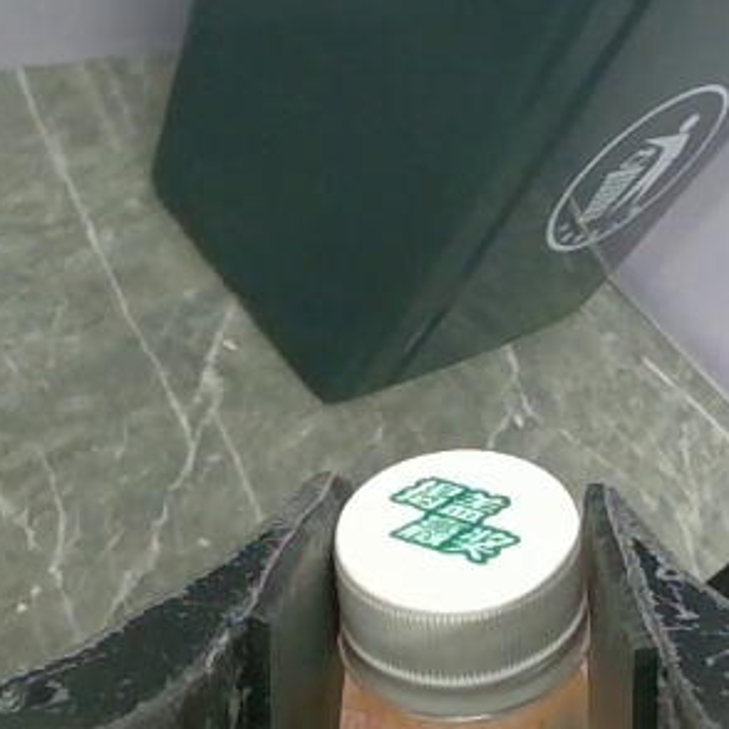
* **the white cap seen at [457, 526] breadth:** 2.7cm
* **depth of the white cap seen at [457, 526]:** 12.7cm
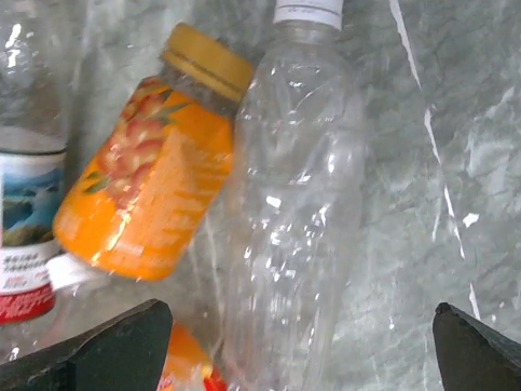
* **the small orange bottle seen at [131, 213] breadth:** 5.5cm
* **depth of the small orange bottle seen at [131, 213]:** 20.4cm
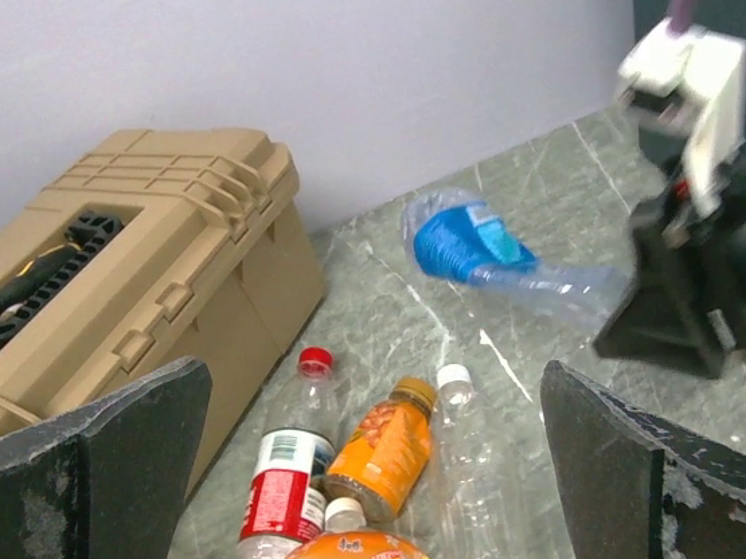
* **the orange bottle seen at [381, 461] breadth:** 6.2cm
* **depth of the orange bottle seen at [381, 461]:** 43.8cm
